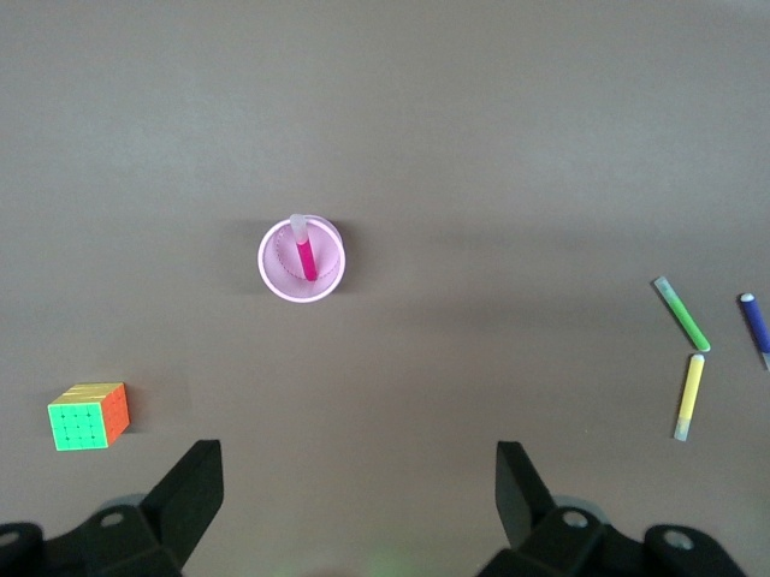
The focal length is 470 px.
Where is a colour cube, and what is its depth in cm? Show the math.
Position in the image: (89, 415)
Edge pixels: (86, 384), (91, 449)
Apparent span = sqrt((91 - 86)^2 + (449 - 384)^2) = 65 px
Actual span ≈ 8.1 cm
Distance = focal length * actual span / apparent span = 470 * 8.1 / 65 = 58.6 cm
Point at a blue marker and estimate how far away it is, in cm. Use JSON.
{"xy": [750, 305], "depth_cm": 63.9}
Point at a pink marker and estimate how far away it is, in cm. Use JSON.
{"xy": [297, 221], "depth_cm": 46.3}
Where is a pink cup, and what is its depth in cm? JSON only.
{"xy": [279, 263], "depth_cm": 56.4}
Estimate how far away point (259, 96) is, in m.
0.537
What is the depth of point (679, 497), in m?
0.712
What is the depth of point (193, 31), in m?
0.516
